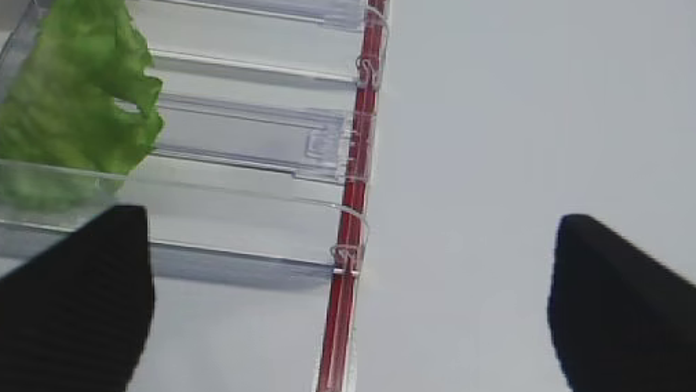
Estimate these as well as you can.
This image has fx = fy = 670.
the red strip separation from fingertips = 22 centimetres
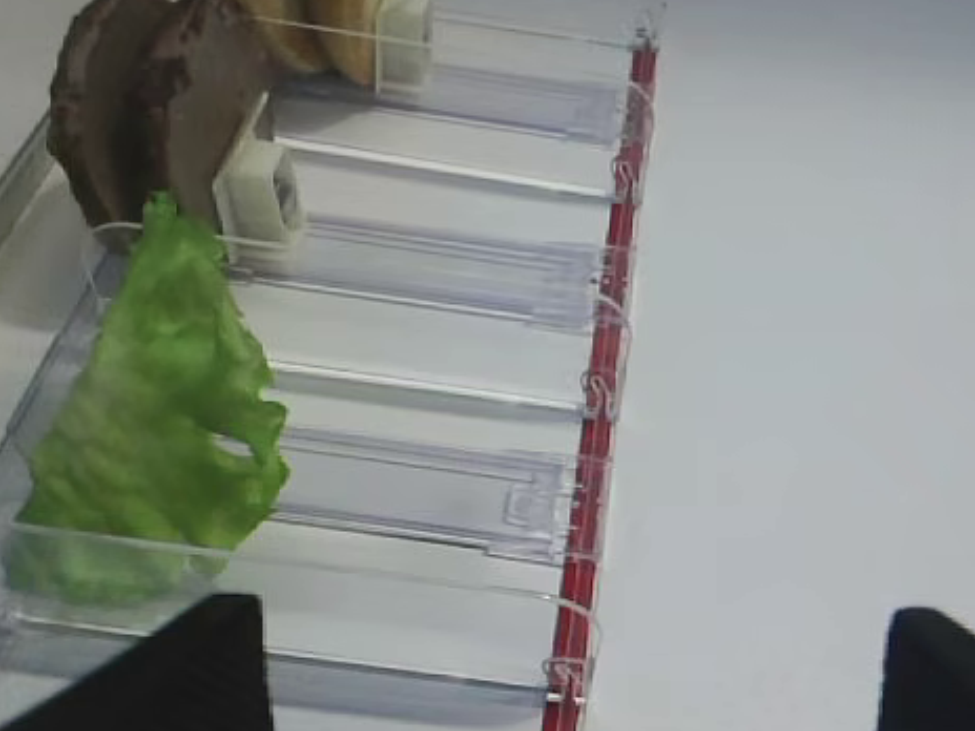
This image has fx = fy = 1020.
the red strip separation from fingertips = 21 centimetres
